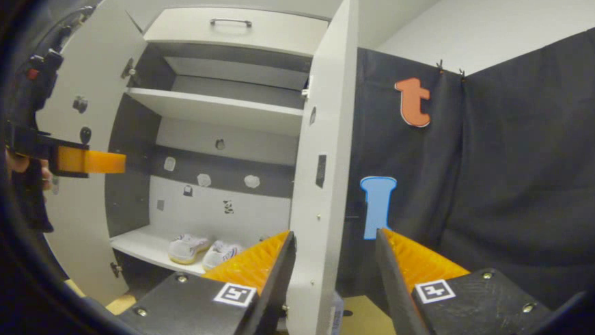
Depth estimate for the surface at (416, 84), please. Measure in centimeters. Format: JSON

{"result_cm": 87.7}

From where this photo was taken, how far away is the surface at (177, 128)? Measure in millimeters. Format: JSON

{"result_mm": 607}

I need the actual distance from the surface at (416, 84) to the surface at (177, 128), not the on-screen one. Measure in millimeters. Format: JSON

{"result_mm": 1045}

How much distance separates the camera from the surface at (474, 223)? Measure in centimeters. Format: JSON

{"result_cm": 71.4}

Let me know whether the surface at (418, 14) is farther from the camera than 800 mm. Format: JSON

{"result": true}

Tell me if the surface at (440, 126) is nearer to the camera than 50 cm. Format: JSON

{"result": false}

